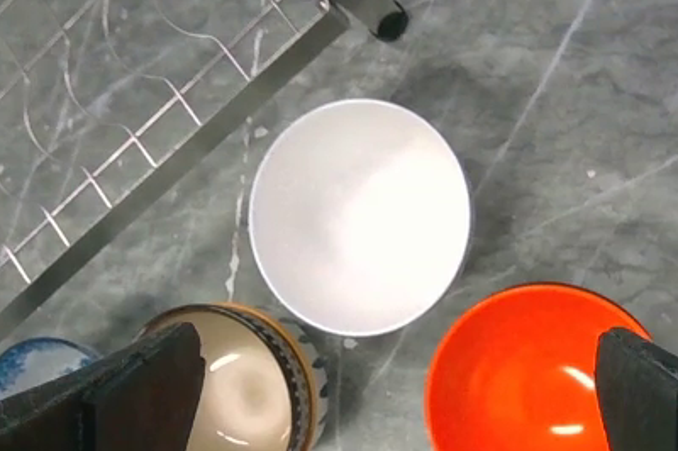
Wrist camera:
Query: I want a half-size crop that excludes the part of the dish rack at pixel 73,77. Which half do I discard, left or right?
Result: Left
Query: Suppose the picture is rotated 270 degrees counterclockwise. Is the blue-and-white bowl at pixel 34,367 then in the bottom or top half?
Result: Top
